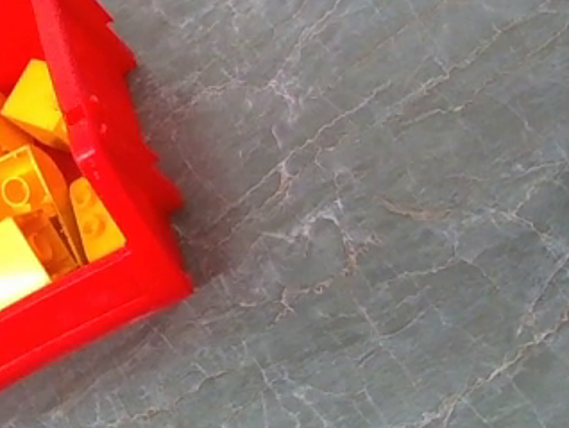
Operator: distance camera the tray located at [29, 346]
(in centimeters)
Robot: 27.0 cm.
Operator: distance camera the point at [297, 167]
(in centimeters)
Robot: 30.0 cm.
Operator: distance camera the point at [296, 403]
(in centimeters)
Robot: 25.9 cm.
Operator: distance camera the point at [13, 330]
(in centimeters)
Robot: 26.6 cm.
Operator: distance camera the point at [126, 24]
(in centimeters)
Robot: 37.5 cm.
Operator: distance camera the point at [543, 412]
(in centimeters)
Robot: 22.8 cm.
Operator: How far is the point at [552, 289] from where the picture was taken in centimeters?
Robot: Close to 24.2 cm.
